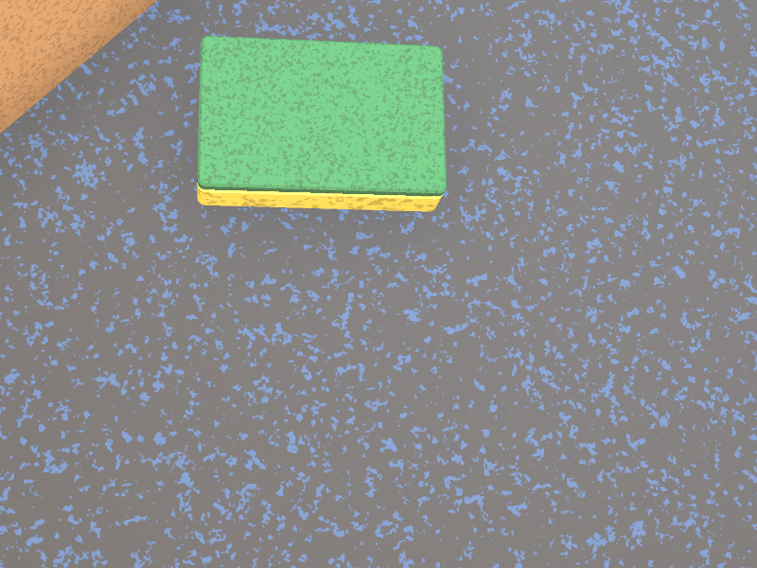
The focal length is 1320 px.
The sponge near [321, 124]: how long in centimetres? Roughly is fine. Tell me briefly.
Estimated 10cm.
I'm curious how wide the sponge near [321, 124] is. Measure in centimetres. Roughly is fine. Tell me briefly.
7cm or so.
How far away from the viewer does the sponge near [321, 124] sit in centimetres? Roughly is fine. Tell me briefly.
Roughly 52cm.
